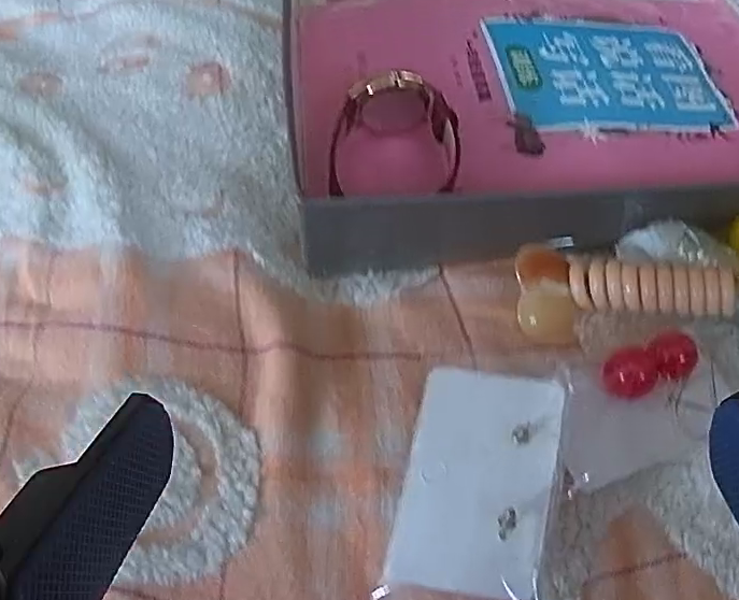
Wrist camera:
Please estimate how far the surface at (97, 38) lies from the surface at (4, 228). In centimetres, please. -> 13.6
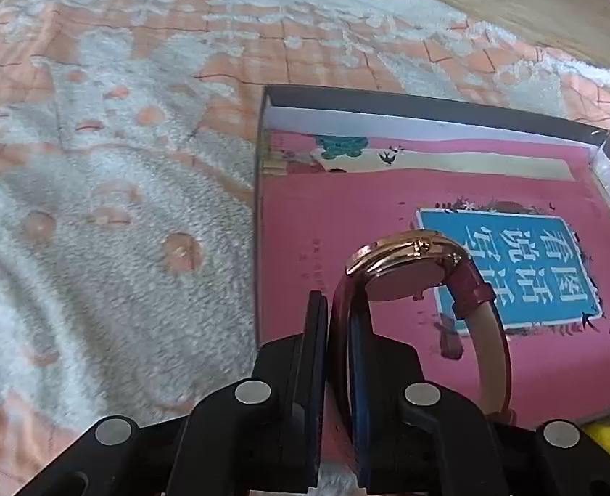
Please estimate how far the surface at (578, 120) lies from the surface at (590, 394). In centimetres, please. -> 27.7
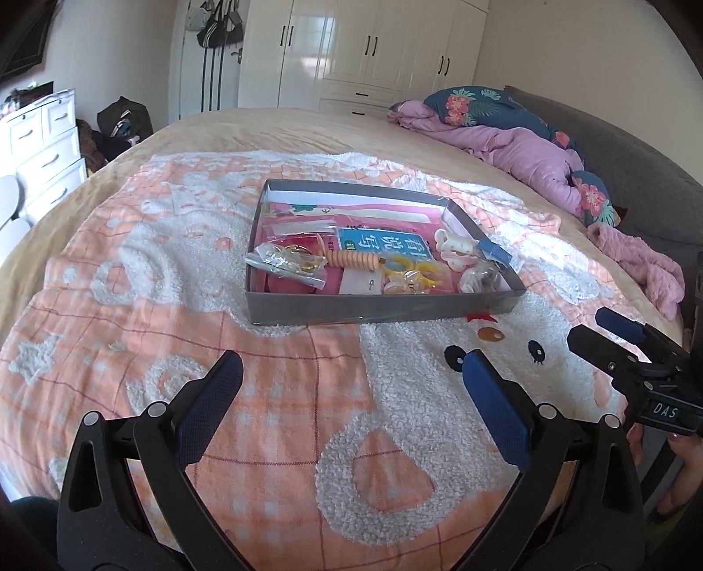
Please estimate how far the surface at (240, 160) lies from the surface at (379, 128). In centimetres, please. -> 93.7
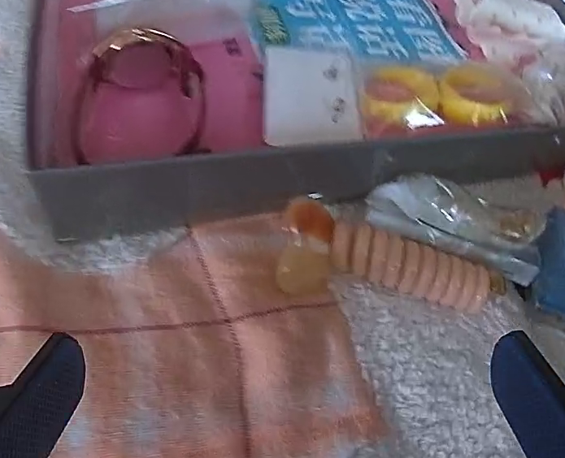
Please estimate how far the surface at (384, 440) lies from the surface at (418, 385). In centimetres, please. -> 2.2
